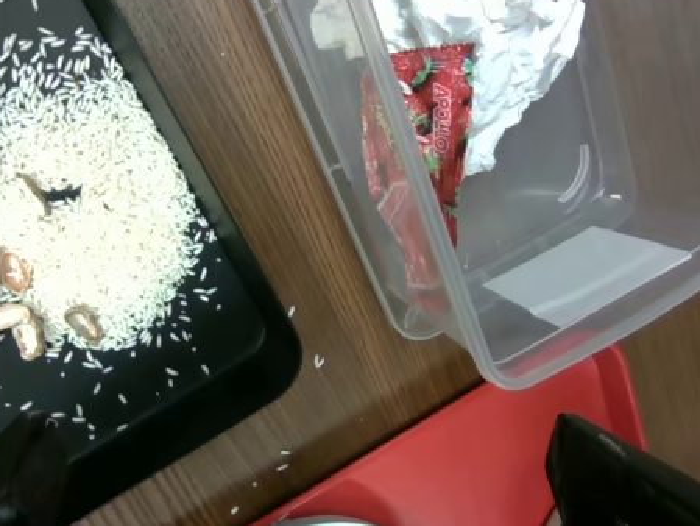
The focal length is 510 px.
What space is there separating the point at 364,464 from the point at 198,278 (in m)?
0.16

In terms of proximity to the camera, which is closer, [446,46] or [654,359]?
[446,46]

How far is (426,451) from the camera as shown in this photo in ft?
1.11

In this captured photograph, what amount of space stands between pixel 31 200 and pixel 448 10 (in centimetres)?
21.7

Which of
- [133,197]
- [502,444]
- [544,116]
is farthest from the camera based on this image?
[502,444]

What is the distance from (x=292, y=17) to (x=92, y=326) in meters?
0.18

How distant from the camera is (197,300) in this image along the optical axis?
262 mm

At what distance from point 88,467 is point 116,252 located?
0.12m

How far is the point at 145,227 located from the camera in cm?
24.5

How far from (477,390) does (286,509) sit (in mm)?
145

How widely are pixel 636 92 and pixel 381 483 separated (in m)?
0.29

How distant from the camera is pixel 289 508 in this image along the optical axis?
308 millimetres

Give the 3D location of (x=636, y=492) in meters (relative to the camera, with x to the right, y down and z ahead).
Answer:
(0.040, 0.032, 0.074)

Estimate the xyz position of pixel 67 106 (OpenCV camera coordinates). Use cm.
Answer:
(-13.0, -7.2, 22.1)

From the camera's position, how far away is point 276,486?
0.31 m

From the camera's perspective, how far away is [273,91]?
0.845ft

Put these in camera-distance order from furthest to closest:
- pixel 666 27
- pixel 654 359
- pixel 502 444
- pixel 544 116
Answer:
pixel 654 359
pixel 502 444
pixel 544 116
pixel 666 27

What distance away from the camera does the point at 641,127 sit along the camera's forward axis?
31.8 centimetres

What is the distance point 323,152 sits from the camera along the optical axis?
0.27 metres

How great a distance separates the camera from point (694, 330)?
41.5 centimetres

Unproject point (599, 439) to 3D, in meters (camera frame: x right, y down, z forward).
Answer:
(0.040, 0.028, 0.084)

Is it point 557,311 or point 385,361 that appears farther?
point 385,361

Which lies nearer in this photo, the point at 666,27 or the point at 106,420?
the point at 106,420
